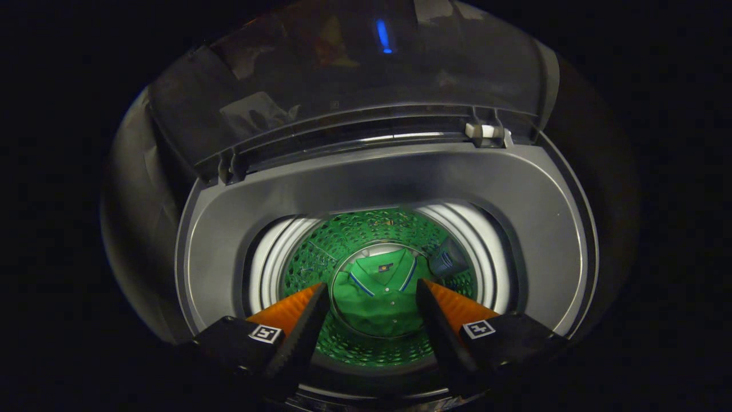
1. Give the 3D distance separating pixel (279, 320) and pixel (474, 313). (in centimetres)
~11.9 centimetres
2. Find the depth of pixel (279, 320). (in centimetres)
~8.0 centimetres
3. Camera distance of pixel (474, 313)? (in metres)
~0.081 metres
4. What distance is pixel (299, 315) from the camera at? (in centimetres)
~9.0 centimetres
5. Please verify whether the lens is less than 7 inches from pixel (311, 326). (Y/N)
Y
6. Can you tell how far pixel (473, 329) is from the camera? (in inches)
~2.3 inches
